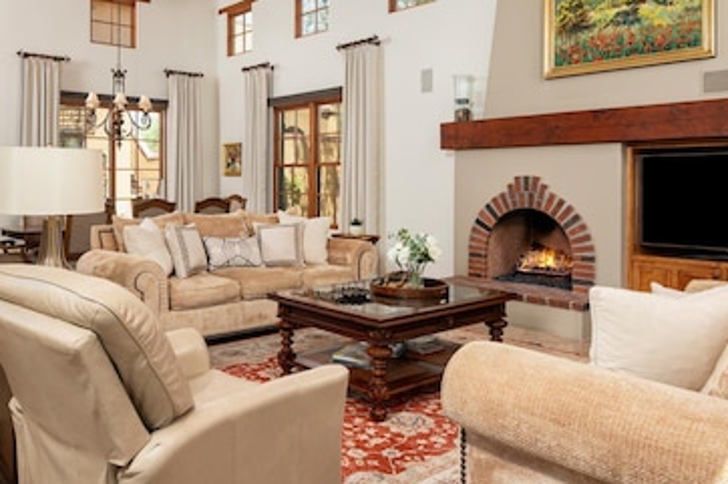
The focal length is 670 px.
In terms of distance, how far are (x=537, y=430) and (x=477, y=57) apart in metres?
4.82

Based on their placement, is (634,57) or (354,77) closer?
(634,57)

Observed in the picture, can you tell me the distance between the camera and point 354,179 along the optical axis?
7.19 m

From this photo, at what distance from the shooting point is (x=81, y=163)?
266 centimetres

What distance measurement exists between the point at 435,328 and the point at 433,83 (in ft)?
11.7

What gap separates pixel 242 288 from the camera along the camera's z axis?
15.8 ft

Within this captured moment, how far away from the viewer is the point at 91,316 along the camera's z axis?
1.46 m

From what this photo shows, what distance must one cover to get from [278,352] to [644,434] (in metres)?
2.91

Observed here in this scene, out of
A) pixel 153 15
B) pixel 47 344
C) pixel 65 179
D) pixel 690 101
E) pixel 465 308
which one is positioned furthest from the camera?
pixel 153 15

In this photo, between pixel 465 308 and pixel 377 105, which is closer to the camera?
pixel 465 308

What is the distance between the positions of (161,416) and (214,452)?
169 mm

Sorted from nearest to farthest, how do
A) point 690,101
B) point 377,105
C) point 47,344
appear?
point 47,344 < point 690,101 < point 377,105

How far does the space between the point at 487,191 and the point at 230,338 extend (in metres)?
2.56

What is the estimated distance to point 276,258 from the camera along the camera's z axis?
5340mm

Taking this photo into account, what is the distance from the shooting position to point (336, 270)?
212 inches

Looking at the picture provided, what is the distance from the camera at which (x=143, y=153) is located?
8.58 meters

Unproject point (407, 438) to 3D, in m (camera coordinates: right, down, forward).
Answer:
(0.18, 0.88, 3.13)

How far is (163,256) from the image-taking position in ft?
15.4

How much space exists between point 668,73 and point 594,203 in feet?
3.52

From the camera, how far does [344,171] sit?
7.30 metres

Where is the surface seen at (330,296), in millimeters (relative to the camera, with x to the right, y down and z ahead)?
(-203, 307, 3907)

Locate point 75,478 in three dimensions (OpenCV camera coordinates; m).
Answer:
(-0.74, 0.60, 1.69)

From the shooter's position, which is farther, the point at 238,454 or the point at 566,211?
the point at 566,211
